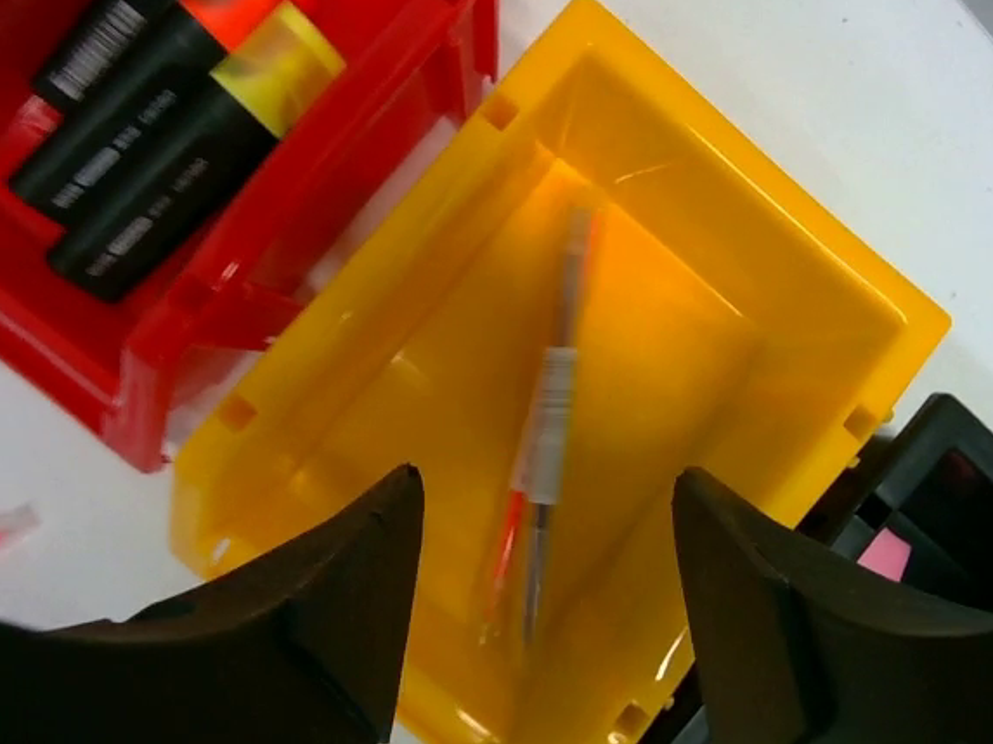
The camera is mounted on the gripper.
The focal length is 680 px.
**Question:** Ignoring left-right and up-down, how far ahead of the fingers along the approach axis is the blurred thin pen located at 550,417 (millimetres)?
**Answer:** 54 millimetres

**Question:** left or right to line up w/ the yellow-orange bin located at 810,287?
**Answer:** right

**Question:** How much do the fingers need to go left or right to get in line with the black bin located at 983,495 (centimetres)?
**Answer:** right by 11.2 centimetres

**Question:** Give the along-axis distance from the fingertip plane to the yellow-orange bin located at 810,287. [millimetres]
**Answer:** 54 millimetres

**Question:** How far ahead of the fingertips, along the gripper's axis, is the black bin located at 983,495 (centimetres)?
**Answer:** 1.0 centimetres

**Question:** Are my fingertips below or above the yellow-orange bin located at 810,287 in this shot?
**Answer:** below

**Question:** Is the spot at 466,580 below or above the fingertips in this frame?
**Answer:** below

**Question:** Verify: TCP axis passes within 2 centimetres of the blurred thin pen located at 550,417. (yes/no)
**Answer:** no

